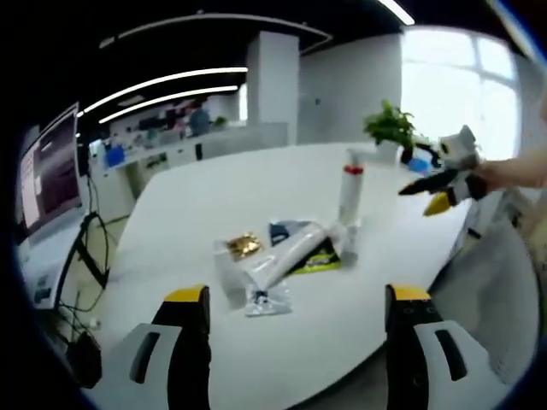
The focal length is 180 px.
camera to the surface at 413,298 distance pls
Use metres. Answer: approx. 0.080 metres
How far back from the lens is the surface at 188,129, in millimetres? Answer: approx. 3598 millimetres
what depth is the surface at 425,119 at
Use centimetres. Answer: approx. 156.3 centimetres
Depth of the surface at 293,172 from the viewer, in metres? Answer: approx. 0.721 metres
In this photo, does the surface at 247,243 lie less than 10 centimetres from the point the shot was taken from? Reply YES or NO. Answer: NO
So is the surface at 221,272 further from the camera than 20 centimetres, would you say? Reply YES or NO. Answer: YES
